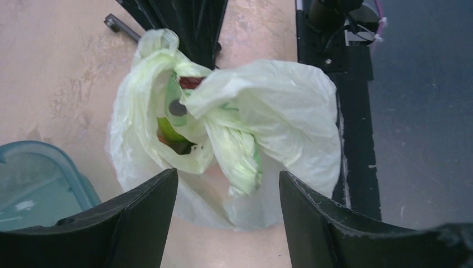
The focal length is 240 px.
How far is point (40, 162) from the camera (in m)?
0.376
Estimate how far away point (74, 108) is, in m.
0.399
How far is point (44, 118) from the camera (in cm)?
39.5
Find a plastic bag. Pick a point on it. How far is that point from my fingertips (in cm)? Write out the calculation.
Where the fingertips would meet: at (227, 175), depth ~ 14.8 cm
Plastic bag: at (278, 93), depth ~ 13.1 cm
Forward = object depth - fingertip depth = 13.1 - 14.8 = -1.7 cm
Right of the fingertips ~ 2.9 cm
Down from the fingertips ~ -4.8 cm
Total distance = sqrt(forward**2 + right**2 + down**2) = sqrt((-1.7)**2 + 2.9**2 + (-4.8)**2) = 5.9 cm
